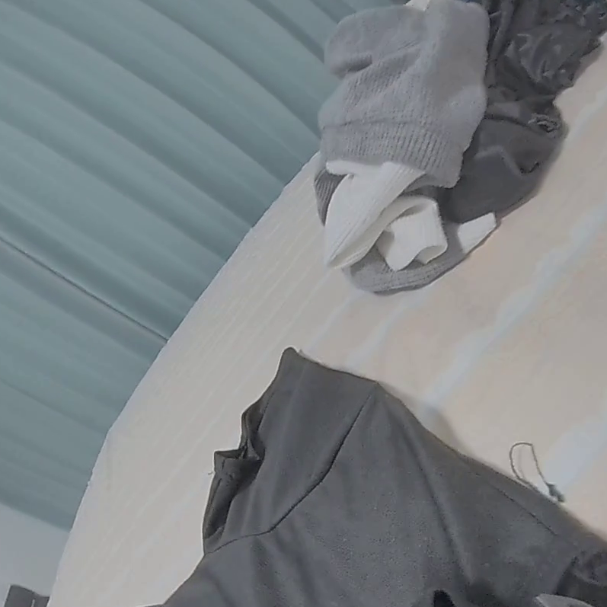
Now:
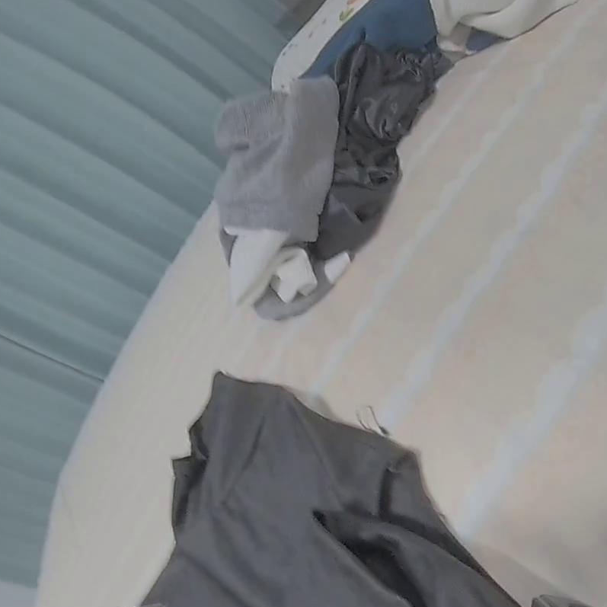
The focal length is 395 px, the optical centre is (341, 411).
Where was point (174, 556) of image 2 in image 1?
[199, 574]
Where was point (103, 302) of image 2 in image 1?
[180, 262]
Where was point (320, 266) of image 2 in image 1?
[452, 227]
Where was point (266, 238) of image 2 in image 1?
[385, 177]
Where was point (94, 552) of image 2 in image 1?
[123, 525]
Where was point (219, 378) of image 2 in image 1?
[291, 356]
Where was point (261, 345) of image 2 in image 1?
[353, 322]
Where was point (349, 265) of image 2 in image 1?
[494, 231]
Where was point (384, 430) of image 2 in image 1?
[554, 491]
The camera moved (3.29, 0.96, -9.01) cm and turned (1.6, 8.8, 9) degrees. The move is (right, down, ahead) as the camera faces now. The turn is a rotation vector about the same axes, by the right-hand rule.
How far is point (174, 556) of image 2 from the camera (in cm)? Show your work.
In image 1: (199, 574)
Lens distortion: too large to triangulate
Estimated depth ≈ 33.3 cm
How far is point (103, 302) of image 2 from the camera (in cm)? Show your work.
In image 1: (180, 262)
Lens distortion: too large to triangulate
Estimated depth ≈ 138.7 cm
